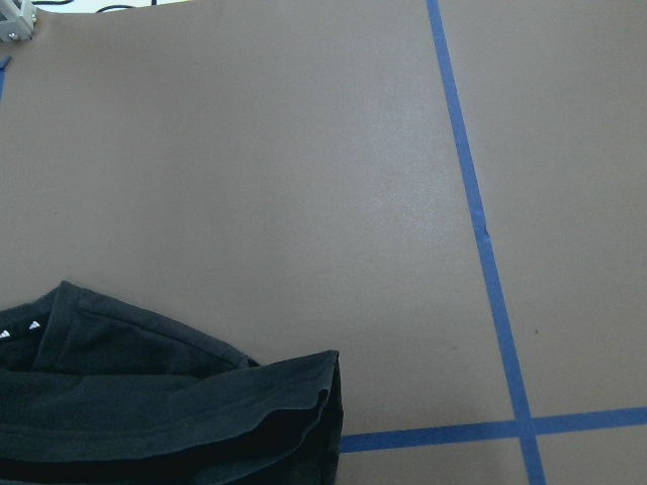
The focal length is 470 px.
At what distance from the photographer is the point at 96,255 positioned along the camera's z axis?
355 mm

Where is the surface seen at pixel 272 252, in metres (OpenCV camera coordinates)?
(-0.039, 0.008, 0.344)

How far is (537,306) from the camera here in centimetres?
31.4

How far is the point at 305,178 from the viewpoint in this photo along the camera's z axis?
0.365 meters

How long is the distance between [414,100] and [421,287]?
0.525ft

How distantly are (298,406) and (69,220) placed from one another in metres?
0.233

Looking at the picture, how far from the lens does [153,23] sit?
44.0cm

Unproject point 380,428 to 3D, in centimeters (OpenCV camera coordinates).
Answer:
(3.5, 11.8, 29.3)

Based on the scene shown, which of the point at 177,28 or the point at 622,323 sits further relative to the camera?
the point at 177,28

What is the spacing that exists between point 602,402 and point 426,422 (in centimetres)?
10.9

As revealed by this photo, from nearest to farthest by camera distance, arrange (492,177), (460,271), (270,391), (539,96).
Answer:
(270,391), (460,271), (492,177), (539,96)

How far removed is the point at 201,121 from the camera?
1.288 feet

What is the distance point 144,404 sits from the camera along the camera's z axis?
30.8cm

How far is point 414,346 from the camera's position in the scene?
31.1 cm

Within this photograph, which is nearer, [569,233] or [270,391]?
[270,391]

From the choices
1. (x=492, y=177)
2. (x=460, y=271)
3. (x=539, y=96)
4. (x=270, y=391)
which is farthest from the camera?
(x=539, y=96)

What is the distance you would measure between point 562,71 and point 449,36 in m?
0.098

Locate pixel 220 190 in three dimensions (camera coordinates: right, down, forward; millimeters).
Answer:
(-82, -40, 367)

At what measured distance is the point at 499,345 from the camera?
0.307 m

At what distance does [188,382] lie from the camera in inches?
12.23

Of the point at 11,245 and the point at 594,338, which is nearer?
the point at 594,338

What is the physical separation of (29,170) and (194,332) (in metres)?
0.208

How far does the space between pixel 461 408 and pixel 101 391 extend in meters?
0.236
